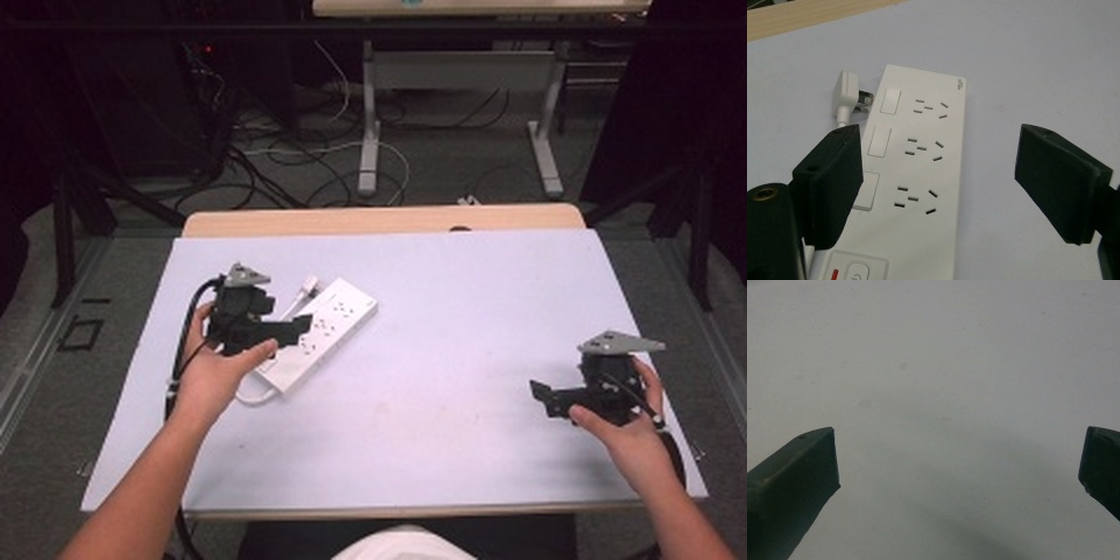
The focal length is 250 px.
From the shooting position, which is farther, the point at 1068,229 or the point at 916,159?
the point at 916,159

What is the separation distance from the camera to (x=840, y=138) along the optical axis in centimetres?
9.1

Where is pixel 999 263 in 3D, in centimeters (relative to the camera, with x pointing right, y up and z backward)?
(5.0, -9.4, -19.5)

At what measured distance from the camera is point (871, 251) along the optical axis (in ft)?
0.543

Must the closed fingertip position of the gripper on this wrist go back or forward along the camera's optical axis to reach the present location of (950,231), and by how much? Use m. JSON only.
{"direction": "forward", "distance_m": 0.068}

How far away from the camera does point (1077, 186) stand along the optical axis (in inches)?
3.04

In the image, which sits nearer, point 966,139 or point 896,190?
point 896,190

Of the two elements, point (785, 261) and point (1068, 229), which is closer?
point (785, 261)

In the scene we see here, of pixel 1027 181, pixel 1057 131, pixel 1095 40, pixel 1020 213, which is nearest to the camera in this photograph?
pixel 1027 181

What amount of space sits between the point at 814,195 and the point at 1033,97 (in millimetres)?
273

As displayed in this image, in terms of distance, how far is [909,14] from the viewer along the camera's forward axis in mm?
347

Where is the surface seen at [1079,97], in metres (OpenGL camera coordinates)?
(0.170, 0.050, -0.301)

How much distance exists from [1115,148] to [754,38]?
432 mm

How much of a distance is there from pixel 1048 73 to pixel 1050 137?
0.848ft

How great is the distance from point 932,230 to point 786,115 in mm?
178

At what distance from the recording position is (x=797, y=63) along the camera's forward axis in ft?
0.905

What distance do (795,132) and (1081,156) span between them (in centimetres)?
23.2

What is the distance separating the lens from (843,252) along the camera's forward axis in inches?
6.35

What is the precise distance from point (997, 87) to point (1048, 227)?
15.4 centimetres

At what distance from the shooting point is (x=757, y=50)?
279 mm

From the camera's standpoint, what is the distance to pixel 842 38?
30.7 centimetres

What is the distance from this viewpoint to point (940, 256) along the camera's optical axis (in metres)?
0.170

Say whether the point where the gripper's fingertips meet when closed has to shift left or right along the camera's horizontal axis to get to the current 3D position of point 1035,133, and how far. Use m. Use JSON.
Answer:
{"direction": "right", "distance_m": 0.033}

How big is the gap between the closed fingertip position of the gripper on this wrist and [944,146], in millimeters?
104

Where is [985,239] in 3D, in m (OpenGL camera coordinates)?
(0.041, -0.079, -0.202)

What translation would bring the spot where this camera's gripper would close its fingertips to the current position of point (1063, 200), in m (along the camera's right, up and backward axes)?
(0.037, -0.017, 0.029)

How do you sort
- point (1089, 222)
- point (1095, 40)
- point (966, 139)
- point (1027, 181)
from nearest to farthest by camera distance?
point (1089, 222), point (1027, 181), point (966, 139), point (1095, 40)
